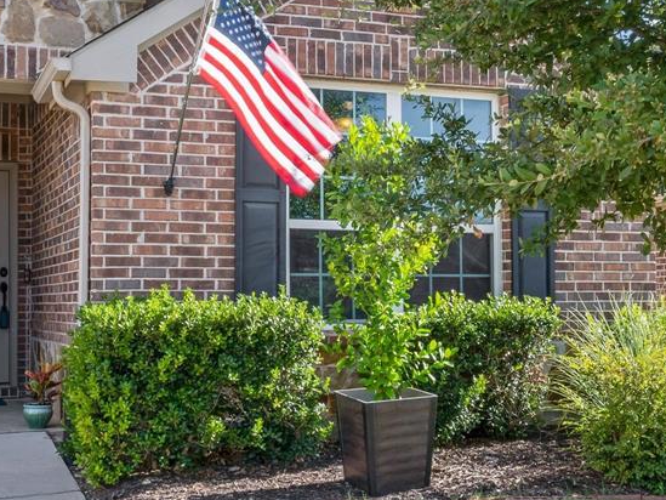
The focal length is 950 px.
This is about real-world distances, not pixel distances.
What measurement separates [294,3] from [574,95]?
5.29m

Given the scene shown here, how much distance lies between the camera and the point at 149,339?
6223mm

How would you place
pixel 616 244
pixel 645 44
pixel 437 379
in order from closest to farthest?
1. pixel 645 44
2. pixel 437 379
3. pixel 616 244

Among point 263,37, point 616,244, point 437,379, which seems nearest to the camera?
point 263,37

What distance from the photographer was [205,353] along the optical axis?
6341 mm

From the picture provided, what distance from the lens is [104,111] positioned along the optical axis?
23.9 feet

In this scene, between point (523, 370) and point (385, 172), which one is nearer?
point (385, 172)

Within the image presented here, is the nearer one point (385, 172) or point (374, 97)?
point (385, 172)

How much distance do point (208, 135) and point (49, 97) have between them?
1456mm

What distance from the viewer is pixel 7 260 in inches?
375

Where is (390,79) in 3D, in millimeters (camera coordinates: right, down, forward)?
(471, -1426, 8130)

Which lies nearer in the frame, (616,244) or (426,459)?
(426,459)

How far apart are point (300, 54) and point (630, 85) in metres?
5.53

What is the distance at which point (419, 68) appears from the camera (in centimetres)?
806

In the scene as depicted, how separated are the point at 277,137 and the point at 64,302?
3031 mm

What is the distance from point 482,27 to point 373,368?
3313 mm

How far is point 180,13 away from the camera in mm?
7349

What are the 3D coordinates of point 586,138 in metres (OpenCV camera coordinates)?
(0.67, -0.29, 2.60)

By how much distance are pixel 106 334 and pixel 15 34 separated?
3137 mm

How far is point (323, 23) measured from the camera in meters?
7.96

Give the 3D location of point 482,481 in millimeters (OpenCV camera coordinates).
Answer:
(979, 1522, 6263)

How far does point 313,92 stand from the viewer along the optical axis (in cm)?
803

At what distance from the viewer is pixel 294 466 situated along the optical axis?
22.0 ft
